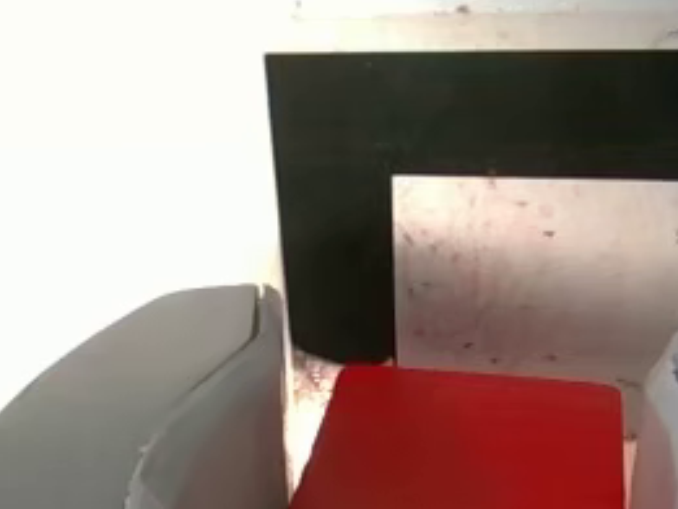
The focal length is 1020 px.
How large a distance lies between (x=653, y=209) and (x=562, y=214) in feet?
0.041

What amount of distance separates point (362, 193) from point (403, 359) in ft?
0.099

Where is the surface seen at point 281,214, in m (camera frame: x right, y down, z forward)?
(-0.009, -0.006, 0.161)

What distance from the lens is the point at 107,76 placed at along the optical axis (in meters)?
0.156

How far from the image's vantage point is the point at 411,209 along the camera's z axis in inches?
6.14

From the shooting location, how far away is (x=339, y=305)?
0.546 ft

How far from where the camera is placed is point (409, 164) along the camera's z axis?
153mm

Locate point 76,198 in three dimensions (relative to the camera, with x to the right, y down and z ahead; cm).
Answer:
(-4.3, -0.9, 16.7)

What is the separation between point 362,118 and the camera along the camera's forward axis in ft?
0.495

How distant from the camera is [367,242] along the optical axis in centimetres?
16.0

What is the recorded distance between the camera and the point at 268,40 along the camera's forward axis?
14.8 centimetres

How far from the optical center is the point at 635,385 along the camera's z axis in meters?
0.162

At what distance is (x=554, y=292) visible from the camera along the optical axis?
0.518ft

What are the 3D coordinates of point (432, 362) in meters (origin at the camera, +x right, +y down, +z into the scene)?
(0.015, 0.018, 0.168)

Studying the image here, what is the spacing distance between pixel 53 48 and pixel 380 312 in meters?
0.065

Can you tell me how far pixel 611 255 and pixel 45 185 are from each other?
0.296ft
